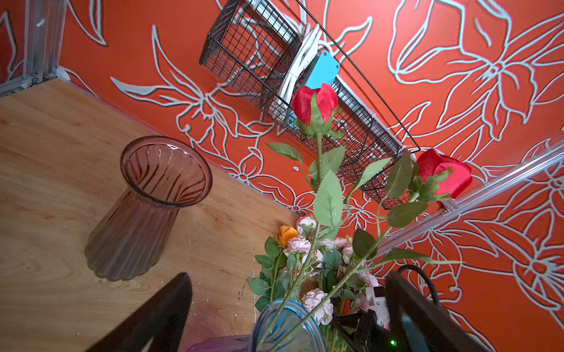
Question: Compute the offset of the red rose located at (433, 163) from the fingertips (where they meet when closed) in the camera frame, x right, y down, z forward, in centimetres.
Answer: (17.3, -5.8, 13.8)

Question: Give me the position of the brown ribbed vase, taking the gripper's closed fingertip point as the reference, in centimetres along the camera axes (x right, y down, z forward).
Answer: (-15.8, -4.5, 16.9)

